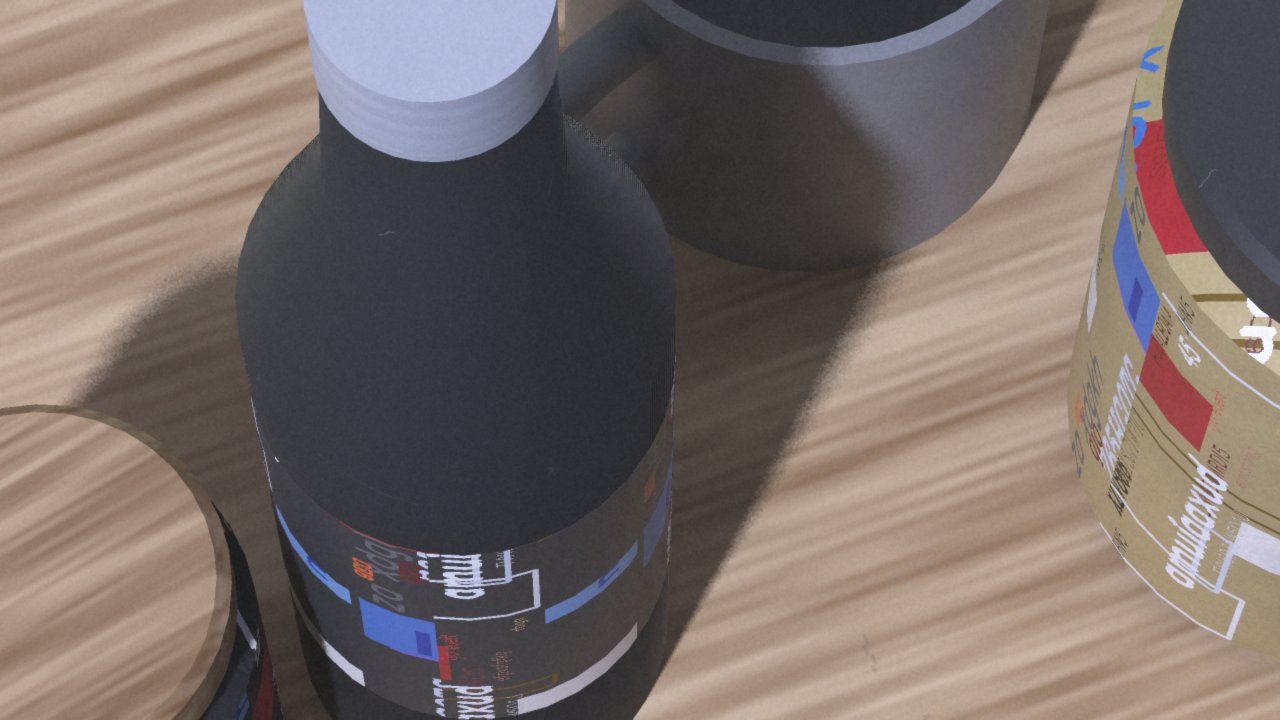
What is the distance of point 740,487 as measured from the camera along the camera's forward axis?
783 mm

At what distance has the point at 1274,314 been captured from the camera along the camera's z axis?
2.170 feet

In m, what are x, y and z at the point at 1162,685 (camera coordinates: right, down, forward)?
(0.085, 0.053, 0.770)

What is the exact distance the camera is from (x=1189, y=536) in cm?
73.9

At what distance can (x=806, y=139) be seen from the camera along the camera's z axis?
748 mm

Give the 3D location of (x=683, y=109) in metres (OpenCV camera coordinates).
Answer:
(0.007, -0.040, 0.751)

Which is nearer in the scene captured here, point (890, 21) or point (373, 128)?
point (373, 128)

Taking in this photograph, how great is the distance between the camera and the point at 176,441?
786 millimetres

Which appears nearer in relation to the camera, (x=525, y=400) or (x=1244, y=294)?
(x=525, y=400)

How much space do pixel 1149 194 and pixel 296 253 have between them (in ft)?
0.429

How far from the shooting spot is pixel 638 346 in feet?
2.084

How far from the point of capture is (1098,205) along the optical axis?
802 millimetres

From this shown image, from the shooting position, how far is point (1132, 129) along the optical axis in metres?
0.682

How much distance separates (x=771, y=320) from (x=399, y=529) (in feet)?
0.515

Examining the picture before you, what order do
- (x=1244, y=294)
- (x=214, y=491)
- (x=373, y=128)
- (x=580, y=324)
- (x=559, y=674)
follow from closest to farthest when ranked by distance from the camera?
1. (x=373, y=128)
2. (x=580, y=324)
3. (x=1244, y=294)
4. (x=559, y=674)
5. (x=214, y=491)

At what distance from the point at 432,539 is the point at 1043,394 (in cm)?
16.9

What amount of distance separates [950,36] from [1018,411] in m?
0.087
